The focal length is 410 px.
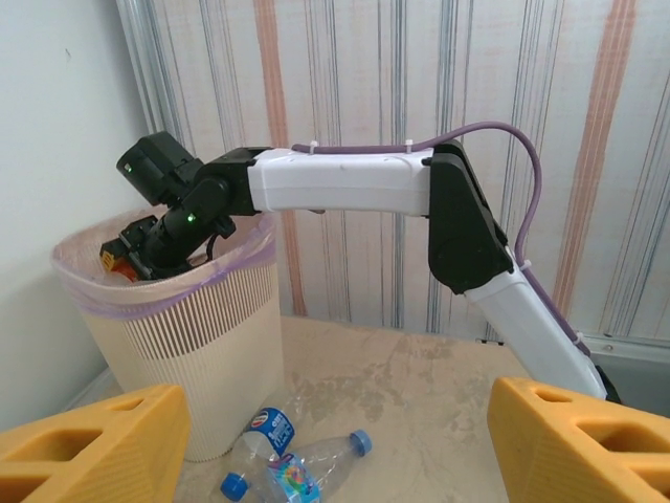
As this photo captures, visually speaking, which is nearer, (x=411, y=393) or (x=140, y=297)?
(x=140, y=297)

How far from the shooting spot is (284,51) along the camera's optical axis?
698 mm

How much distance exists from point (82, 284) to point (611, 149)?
29.13 inches

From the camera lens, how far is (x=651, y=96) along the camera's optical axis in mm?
569

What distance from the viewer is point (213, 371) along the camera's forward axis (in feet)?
1.668

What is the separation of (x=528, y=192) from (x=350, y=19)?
404 mm

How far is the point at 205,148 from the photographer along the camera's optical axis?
82.8 centimetres

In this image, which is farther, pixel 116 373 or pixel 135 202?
pixel 135 202

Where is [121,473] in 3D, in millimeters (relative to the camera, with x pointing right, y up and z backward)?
(-35, -38, -68)

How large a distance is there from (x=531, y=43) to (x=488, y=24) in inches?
2.66

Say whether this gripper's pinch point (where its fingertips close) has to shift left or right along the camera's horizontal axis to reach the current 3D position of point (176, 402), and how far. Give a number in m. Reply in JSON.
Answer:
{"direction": "left", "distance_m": 0.035}

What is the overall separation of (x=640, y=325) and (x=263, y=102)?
787 millimetres

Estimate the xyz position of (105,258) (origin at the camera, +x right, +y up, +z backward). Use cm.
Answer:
(-29.1, -1.2, -52.3)

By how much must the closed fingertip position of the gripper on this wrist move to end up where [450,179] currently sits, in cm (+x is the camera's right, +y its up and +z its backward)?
(10.0, 9.2, -24.9)

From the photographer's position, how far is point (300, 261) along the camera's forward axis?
0.880 metres

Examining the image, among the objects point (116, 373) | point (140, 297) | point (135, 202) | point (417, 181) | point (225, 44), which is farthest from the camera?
point (135, 202)

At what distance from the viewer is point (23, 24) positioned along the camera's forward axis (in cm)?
61.8

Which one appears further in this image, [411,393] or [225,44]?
[225,44]

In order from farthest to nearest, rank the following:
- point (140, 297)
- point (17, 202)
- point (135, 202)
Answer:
point (135, 202)
point (17, 202)
point (140, 297)

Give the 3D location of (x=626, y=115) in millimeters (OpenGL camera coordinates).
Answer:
(431, 194, -588)

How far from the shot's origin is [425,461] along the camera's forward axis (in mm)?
545

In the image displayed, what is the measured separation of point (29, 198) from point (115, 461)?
2.459 feet

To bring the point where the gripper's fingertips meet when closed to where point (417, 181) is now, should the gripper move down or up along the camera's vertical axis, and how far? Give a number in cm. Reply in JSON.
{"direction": "up", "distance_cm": 9.4}

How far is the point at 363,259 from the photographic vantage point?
2.723 ft

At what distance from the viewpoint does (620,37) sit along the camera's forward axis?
1.812 feet

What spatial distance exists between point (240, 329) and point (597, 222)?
1.931 ft

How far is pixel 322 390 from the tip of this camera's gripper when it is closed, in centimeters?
61.1
